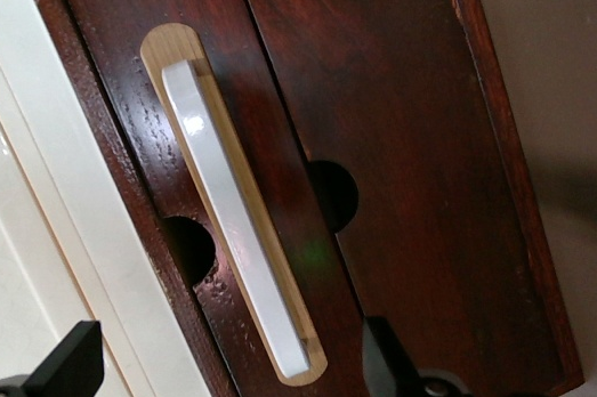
Input: need width of the white handle
Measure in inches.
Output: ~0.6 in.
Input: What does the white handle measure lengthwise? Measure in inches.
Output: ~6.3 in.
Input: How far off is the white handle from whoever took this picture? Measure in inches.
Output: ~7.5 in.
